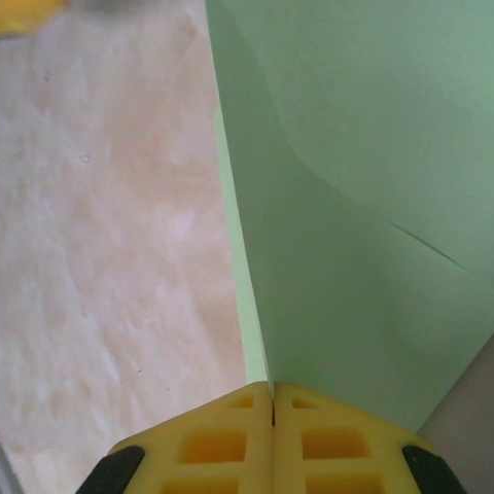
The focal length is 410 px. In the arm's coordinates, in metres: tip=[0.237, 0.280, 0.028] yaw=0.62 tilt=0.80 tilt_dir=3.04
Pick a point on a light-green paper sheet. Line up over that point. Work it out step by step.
Light-green paper sheet: pixel (411, 143)
Spot straight below the gripper: (305, 389)
Gap right in the picture ~ 0.027 m
Gap up in the picture ~ 0.059 m
Picture right, in the arm's axes = (cos(yaw), sin(yaw)) = (cos(0.62), sin(0.62)) = (0.814, 0.581)
Picture up, in the arm's axes = (-sin(yaw), cos(yaw)) = (-0.581, 0.814)
Move = gap right * picture right + gap up * picture up = 0.027 * (0.814, 0.581) + 0.059 * (-0.581, 0.814) = (-0.012, 0.064) m
New position = tip + move = (0.237, 0.280) + (-0.012, 0.064) = (0.225, 0.344) m
Distance to move = sqrt((-0.012)**2 + 0.064**2) = 0.065 m
Lined up before the move (within 0.02 m)? 0.065 >= 0.02, so no
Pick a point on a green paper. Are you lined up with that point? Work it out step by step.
Green paper: pixel (375, 321)
Spot straight below the gripper: (305, 389)
Gap right in the picture ~ 0.018 m
Gap up in the picture ~ 0.018 m
Picture right, in the arm's axes = (cos(yaw), sin(yaw)) = (cos(0.62), sin(0.62)) = (0.814, 0.581)
Picture up, in the arm's axes = (-sin(yaw), cos(yaw)) = (-0.581, 0.814)
Move = gap right * picture right + gap up * picture up = 0.018 * (0.814, 0.581) + 0.018 * (-0.581, 0.814) = (0.004, 0.025) m
New position = tip + move = (0.237, 0.280) + (0.004, 0.025) = (0.241, 0.305) m
Distance to move = sqrt(0.004**2 + 0.025**2) = 0.025 m
Lined up (within 0.02 m)? 0.025 >= 0.02, so no
